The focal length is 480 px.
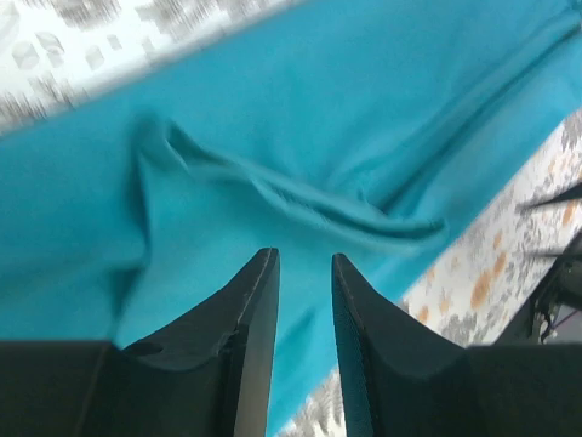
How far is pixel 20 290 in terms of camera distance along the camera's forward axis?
15.7cm

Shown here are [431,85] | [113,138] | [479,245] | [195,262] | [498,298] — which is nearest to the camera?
[113,138]

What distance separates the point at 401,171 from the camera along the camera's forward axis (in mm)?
303

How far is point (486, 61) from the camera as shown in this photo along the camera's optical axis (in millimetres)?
346

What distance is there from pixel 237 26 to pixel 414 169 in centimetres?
16.5

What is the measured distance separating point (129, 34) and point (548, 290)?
2.173ft

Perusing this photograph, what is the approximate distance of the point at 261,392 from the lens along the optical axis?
0.094 meters

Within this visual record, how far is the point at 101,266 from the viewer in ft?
0.559

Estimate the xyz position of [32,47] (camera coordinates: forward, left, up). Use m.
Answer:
(0.147, 0.080, 0.053)

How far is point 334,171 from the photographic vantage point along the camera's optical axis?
0.256m

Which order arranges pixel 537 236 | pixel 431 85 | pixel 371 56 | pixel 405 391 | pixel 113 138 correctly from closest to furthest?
pixel 405 391 < pixel 113 138 < pixel 371 56 < pixel 431 85 < pixel 537 236

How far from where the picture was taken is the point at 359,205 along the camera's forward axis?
265 millimetres

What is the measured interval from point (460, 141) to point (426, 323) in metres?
0.160

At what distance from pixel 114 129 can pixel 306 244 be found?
0.115m

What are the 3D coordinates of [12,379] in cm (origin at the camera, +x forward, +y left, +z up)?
(3.3, 1.9, -1.1)

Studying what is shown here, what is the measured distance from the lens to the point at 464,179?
0.373 m

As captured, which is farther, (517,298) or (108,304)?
(517,298)

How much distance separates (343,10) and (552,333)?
0.664 meters

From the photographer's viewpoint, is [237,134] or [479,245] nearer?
[237,134]

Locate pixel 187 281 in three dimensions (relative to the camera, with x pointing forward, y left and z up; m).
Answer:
(0.194, 0.042, -0.025)

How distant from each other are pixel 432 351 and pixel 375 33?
0.701 ft

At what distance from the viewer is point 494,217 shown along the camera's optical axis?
452 millimetres
